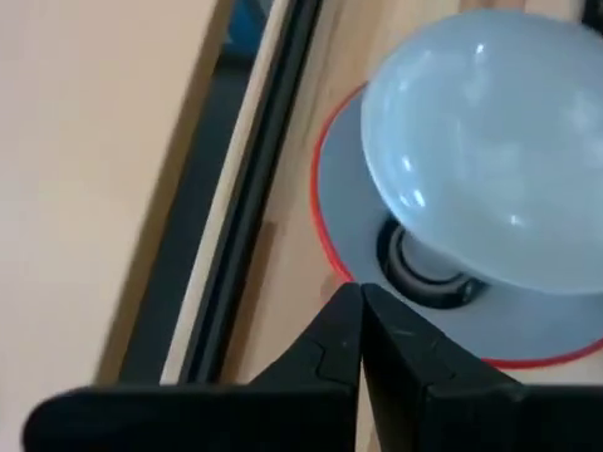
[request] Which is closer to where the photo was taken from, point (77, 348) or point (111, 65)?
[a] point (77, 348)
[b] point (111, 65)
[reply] a
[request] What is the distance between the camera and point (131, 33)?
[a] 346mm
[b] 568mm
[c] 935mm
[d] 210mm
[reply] a
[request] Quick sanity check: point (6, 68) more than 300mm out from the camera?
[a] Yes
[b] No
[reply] a
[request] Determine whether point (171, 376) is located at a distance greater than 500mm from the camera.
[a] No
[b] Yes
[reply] a
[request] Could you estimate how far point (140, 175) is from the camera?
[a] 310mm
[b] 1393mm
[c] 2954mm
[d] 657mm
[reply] a
